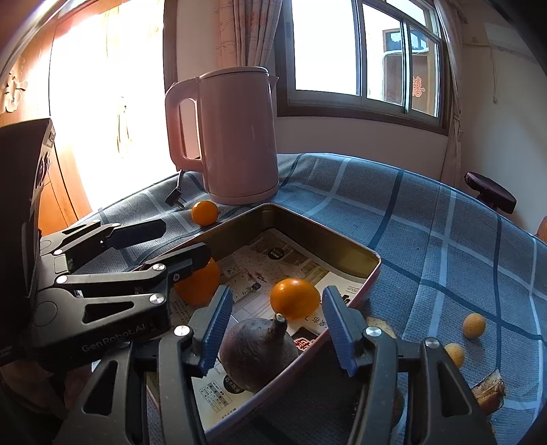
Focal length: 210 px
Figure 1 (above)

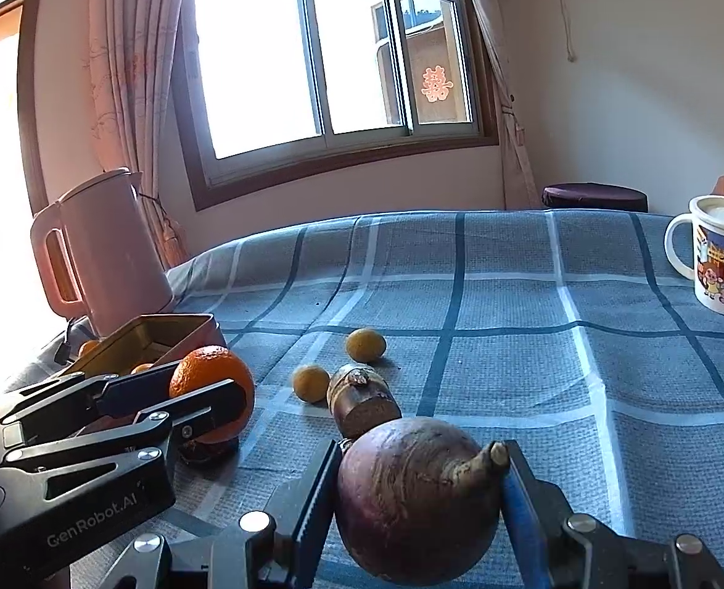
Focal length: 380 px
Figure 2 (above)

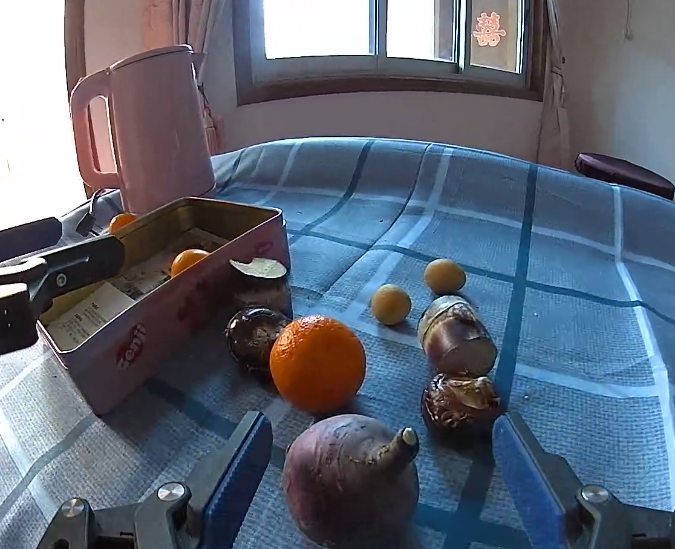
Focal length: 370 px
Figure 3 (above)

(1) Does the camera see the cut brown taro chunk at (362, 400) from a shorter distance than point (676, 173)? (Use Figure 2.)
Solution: yes
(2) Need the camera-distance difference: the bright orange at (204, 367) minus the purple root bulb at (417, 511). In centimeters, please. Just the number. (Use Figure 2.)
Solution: 8.5
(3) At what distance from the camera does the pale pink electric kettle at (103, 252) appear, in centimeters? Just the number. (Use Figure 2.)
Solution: 42.8
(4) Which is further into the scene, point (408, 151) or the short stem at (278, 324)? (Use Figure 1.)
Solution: point (408, 151)
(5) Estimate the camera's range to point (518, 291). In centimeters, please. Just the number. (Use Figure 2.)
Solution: 34.4
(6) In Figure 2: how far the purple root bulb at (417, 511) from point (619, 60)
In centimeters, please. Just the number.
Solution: 260.8
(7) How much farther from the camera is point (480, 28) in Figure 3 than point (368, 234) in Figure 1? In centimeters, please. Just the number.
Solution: 133.2
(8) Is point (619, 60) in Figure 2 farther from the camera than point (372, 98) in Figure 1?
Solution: yes
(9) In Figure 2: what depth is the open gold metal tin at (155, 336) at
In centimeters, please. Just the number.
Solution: 38.0
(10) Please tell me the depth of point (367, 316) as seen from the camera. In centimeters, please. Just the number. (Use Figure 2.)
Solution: 35.2
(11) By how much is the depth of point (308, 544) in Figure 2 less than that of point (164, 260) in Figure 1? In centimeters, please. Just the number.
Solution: 4.4
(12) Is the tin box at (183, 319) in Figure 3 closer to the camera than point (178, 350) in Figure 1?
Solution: no
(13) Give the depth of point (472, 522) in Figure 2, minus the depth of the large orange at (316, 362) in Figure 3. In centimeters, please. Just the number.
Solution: -8.4
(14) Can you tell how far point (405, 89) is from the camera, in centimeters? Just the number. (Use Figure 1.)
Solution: 113.7
